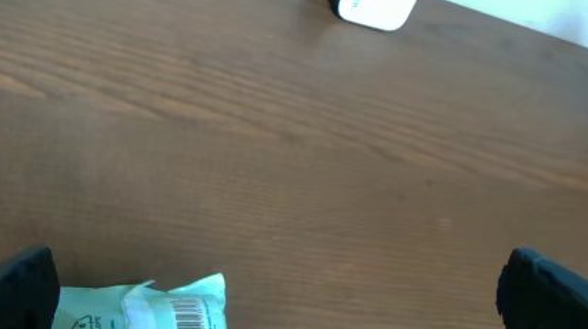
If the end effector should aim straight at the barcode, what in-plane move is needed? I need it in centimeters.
3.8 left, 9.9 down
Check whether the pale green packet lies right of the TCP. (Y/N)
N.
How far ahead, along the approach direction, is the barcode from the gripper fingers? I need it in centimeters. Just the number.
7.7
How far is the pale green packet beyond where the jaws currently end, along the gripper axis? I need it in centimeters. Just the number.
6.0
